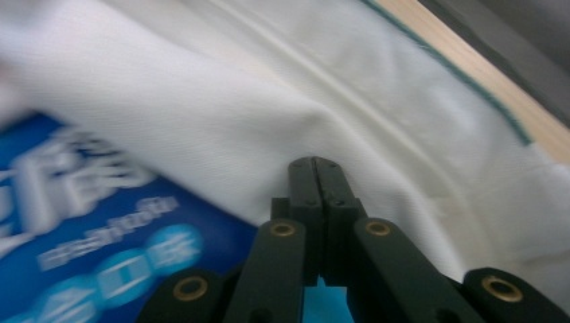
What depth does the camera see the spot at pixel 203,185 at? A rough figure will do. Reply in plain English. In camera coordinates, the spot at pixel 203,185 has a depth of 89 mm.
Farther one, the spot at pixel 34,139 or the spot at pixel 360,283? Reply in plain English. Between the spot at pixel 34,139 and the spot at pixel 360,283, the more distant from the lens is the spot at pixel 34,139.
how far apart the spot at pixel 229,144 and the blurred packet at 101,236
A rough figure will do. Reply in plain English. The spot at pixel 229,144 and the blurred packet at 101,236 are 48 mm apart.
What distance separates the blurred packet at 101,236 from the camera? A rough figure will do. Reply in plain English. Seen from the camera, the blurred packet at 101,236 lies at a depth of 90 mm.
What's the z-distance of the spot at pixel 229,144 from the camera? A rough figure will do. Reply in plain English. The distance between the lens and the spot at pixel 229,144 is 94 mm.
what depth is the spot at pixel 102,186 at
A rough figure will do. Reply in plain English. From where the picture was taken, the spot at pixel 102,186 is about 98 mm away.
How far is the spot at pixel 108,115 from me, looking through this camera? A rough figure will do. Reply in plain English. The distance from the camera to the spot at pixel 108,115 comes out to 84 mm.
